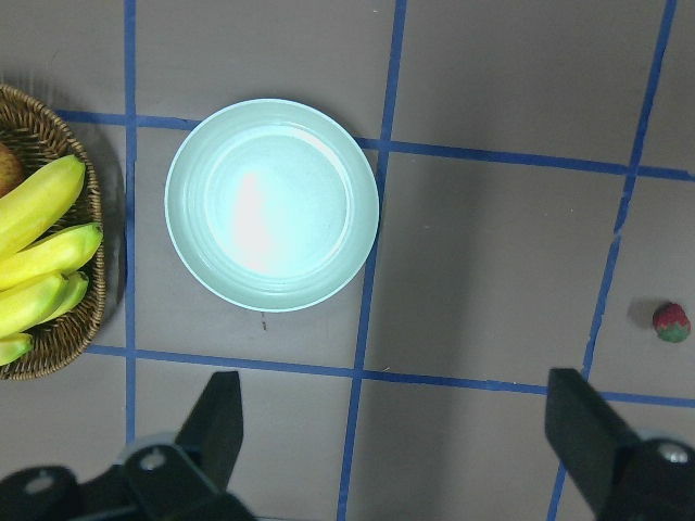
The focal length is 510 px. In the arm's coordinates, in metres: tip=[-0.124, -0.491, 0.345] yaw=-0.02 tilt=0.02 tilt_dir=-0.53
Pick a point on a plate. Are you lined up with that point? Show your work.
Plate: at (272, 200)
Where the gripper would land: (369, 225)
Gap right in the image ~ -0.091 m
Gap up in the image ~ 0.024 m
Image right, in the arm's axes = (cos(yaw), sin(yaw)) = (cos(-0.02), sin(-0.02)) = (1.000, -0.020)
Image up, in the arm's axes = (-sin(yaw), cos(yaw)) = (0.020, 1.000)
Move = gap right * image right + gap up * image up = -0.091 * (1.000, -0.020) + 0.024 * (0.020, 1.000) = (-0.091, 0.026) m
Goal = tip + move = (-0.124, -0.491) + (-0.091, 0.026) = (-0.215, -0.465) m
Length of the move = sqrt((-0.091)**2 + 0.026**2) = 0.095 m
Lined up (within 0.02 m)? 0.095 >= 0.02, so no
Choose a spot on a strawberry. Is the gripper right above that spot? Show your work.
Strawberry: at (671, 325)
Where the gripper would land: (369, 225)
Gap right in the image ~ 0.294 m
Gap up in the image ~ -0.103 m
Image right, in the arm's axes = (cos(yaw), sin(yaw)) = (cos(-0.02), sin(-0.02)) = (1.000, -0.020)
Image up, in the arm's axes = (-sin(yaw), cos(yaw)) = (0.020, 1.000)
Move = gap right * image right + gap up * image up = 0.294 * (1.000, -0.020) + (-0.103) * (0.020, 1.000) = (0.292, -0.109) m
Goal = tip + move = (-0.124, -0.491) + (0.292, -0.109) = (0.168, -0.600) m
Length of the move = sqrt(0.292**2 + (-0.109)**2) = 0.312 m
Lined up (within 0.02 m)? 0.312 >= 0.02, so no
